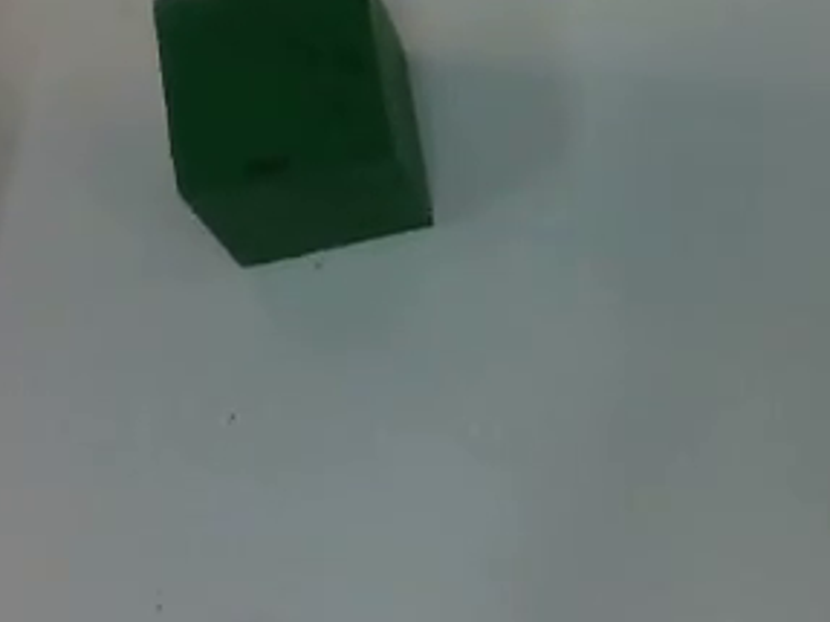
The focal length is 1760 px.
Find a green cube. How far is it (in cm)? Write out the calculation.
Position in the image: (293, 117)
Edges: (173, 135), (408, 88)
Span in pixels = √((408 − 173)² + (135 − 88)²) = 240 px
Physical span ≈ 5.6 cm
Depth = focal length × physical span ÷ span in pixels = 1760 × 5.6 ÷ 240 = 41.1 cm
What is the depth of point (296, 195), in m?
0.395
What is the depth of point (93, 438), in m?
0.421
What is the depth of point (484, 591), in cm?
40.0
